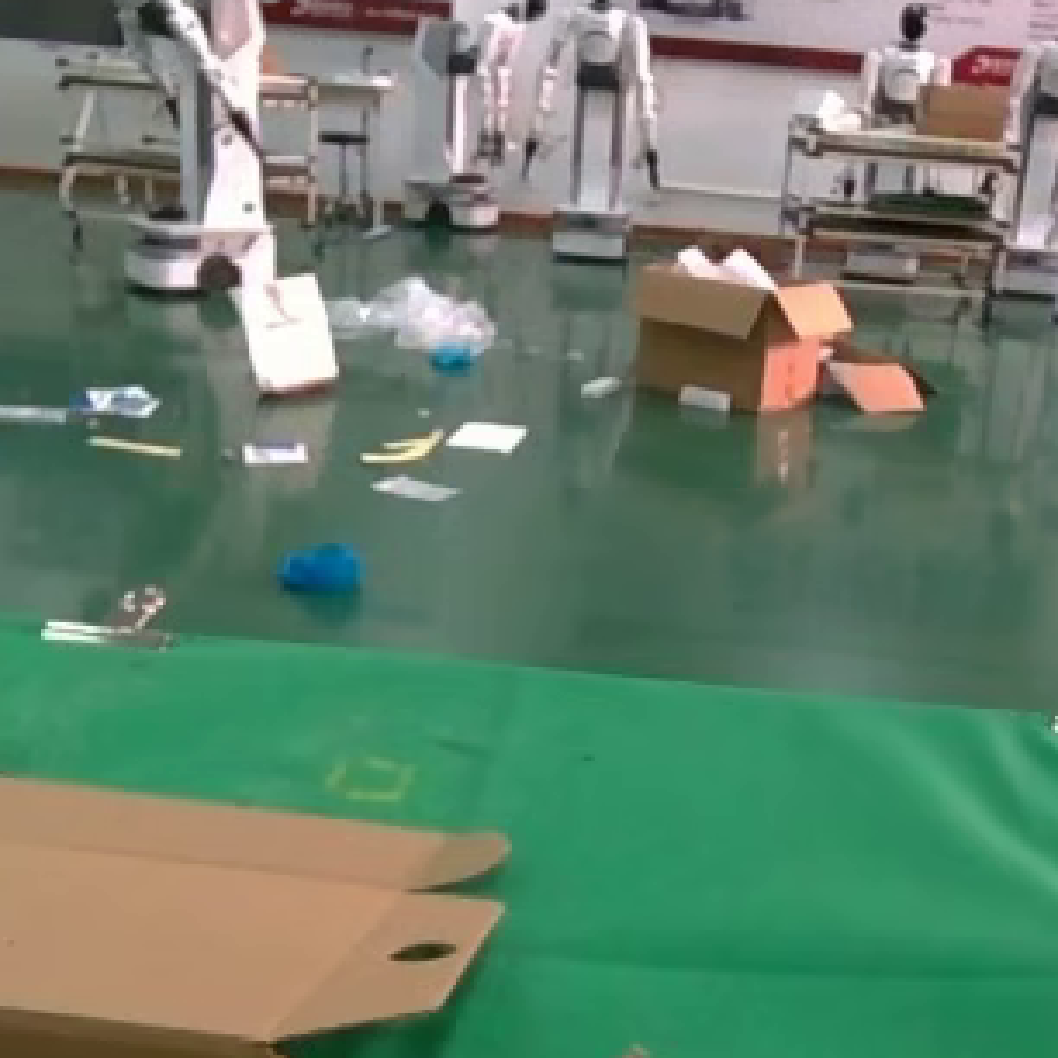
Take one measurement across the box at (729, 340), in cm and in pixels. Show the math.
Real size ≈ 59.5 cm
Edges: (639, 331), (822, 351)
Size in pixels = √((822 − 639)² + (351 − 331)²) = 184 px
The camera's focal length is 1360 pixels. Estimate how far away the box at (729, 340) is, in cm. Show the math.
Depth = focal length × real size ÷ size in pixels = 1360 × 59.5 ÷ 184 = 439.8 cm
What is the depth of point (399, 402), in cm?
416.9
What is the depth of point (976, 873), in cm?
63.1
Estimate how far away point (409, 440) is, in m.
3.788
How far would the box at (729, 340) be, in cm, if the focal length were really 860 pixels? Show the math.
Depth = focal length × real size ÷ size in pixels = 860 × 59.5 ÷ 184 = 278.1 cm
